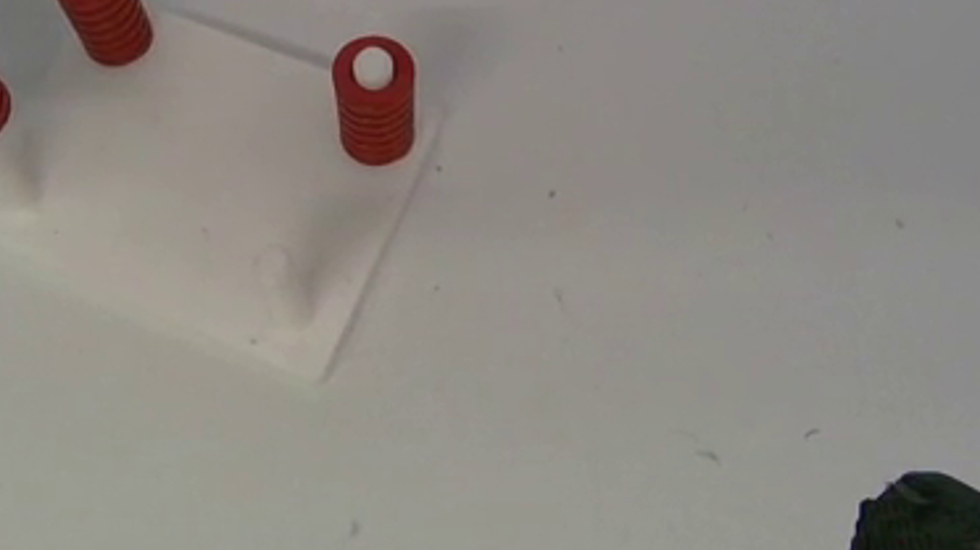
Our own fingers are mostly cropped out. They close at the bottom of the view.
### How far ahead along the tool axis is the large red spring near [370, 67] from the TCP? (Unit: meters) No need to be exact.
Looks like 0.28 meters.

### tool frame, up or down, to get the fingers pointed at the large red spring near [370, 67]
Shift down.

